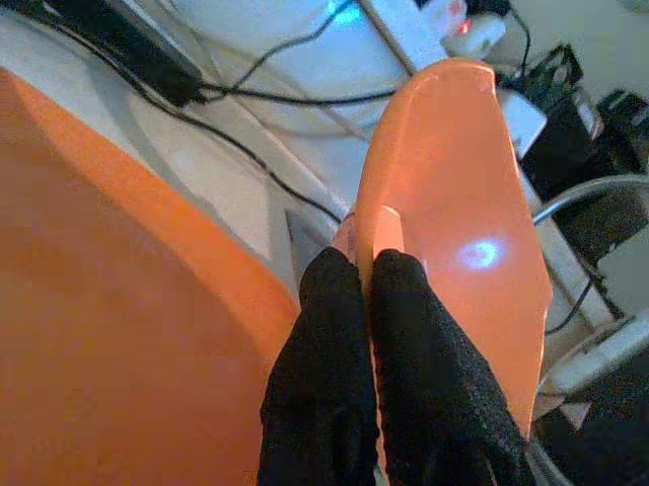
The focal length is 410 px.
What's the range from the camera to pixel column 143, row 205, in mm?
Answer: Around 216 millimetres.
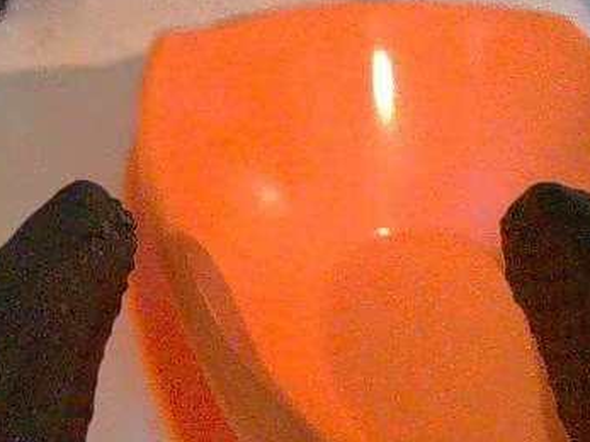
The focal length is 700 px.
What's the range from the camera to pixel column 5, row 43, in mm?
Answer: Around 237 millimetres.
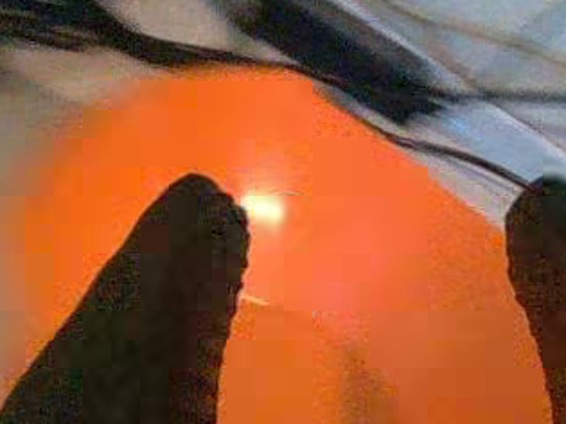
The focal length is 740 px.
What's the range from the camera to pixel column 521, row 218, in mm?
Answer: Around 98 millimetres.
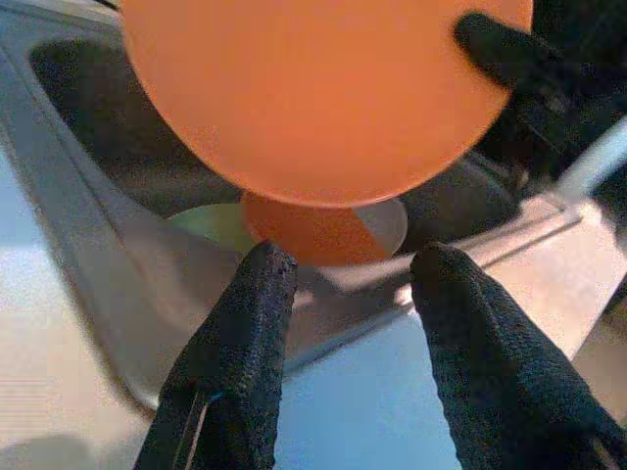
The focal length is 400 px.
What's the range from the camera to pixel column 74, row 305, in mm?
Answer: Around 138 millimetres.
